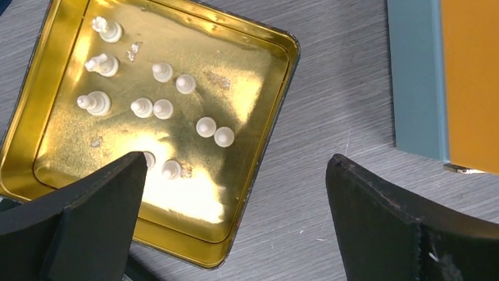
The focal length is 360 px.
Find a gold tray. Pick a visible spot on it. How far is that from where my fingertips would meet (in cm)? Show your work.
Where the fingertips would meet: at (232, 161), depth ≈ 14.9 cm
Gold tray: at (238, 54), depth ≈ 28.5 cm
Forward = object depth − fingertip depth = 28.5 − 14.9 = 13.6 cm
Right of the fingertips ≈ 0.2 cm
Down from the fingertips ≈ -6.9 cm
Total distance = √(forward² + right² + down²) = √(13.6² + 0.2² + (-6.9)²) = 15.3 cm
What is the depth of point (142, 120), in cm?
28.5
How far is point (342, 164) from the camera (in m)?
0.127
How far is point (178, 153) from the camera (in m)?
0.285
